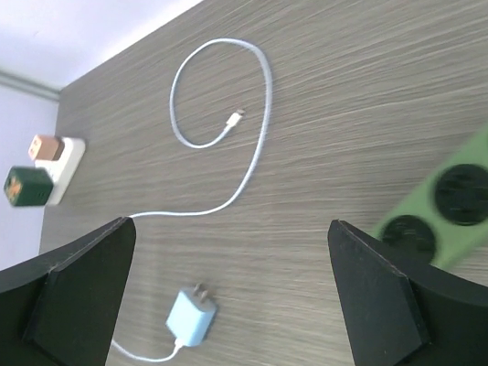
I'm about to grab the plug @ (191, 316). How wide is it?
0.045 m
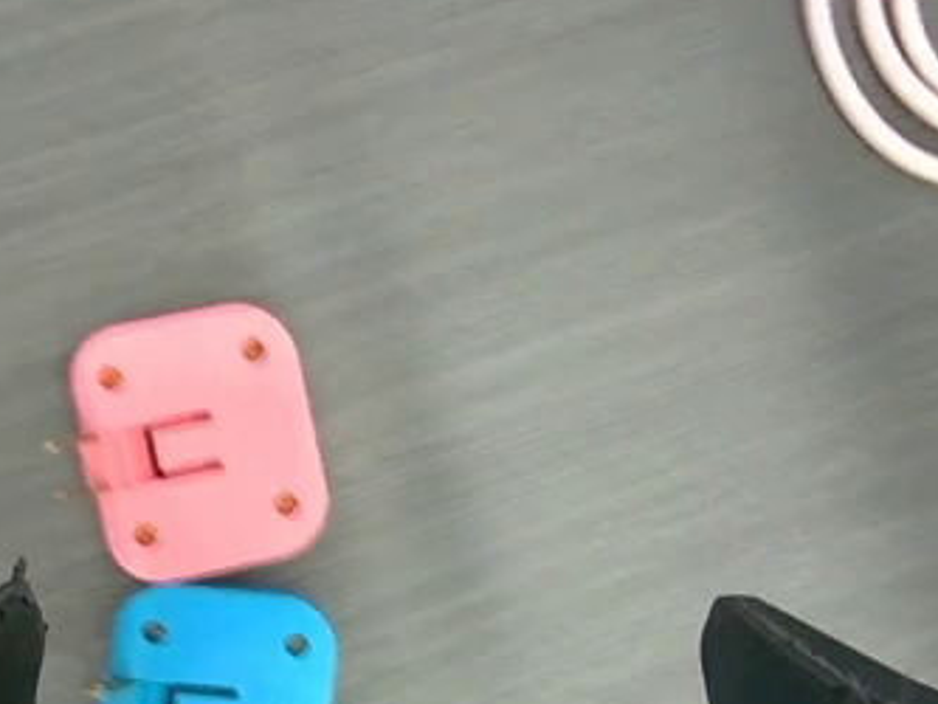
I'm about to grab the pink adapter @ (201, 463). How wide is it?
0.058 m
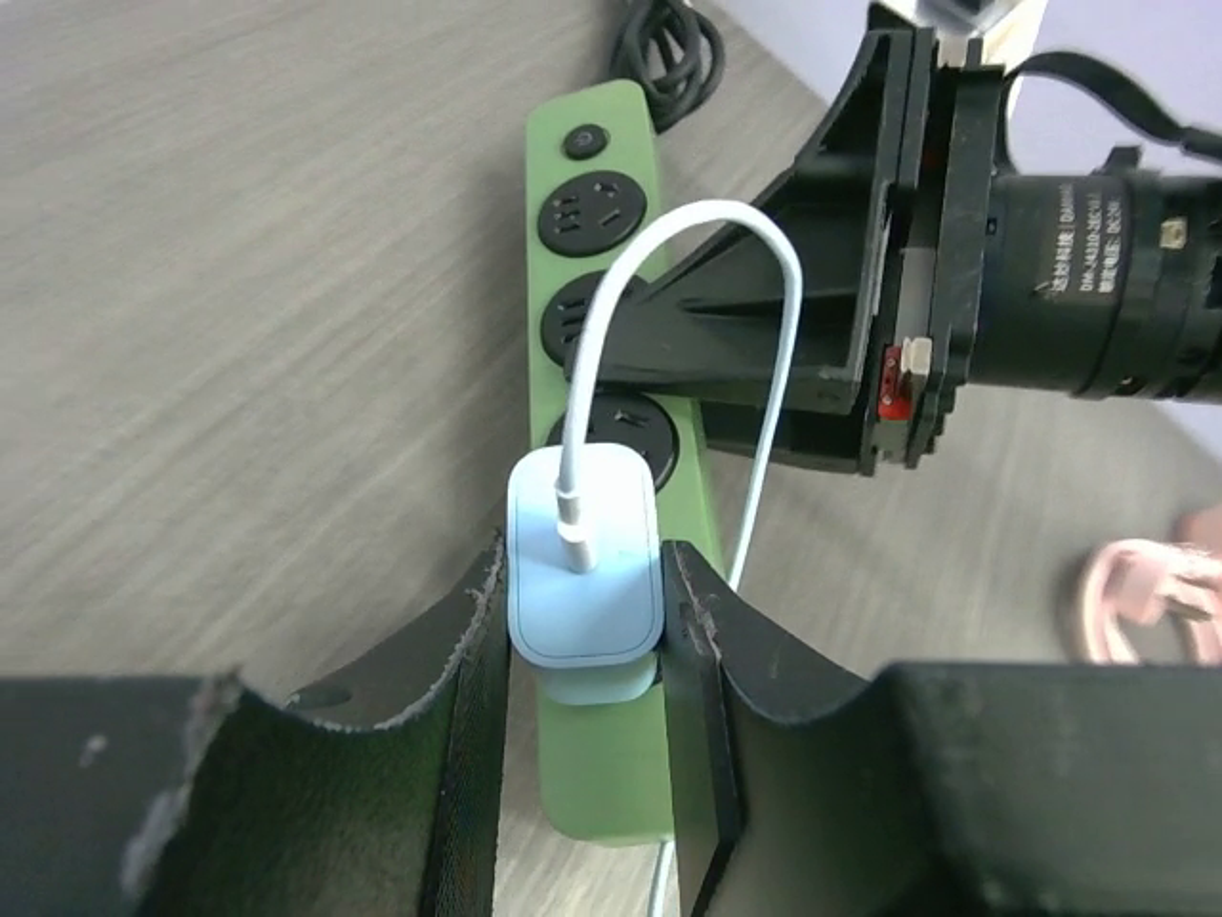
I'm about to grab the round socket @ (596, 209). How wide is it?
0.035 m
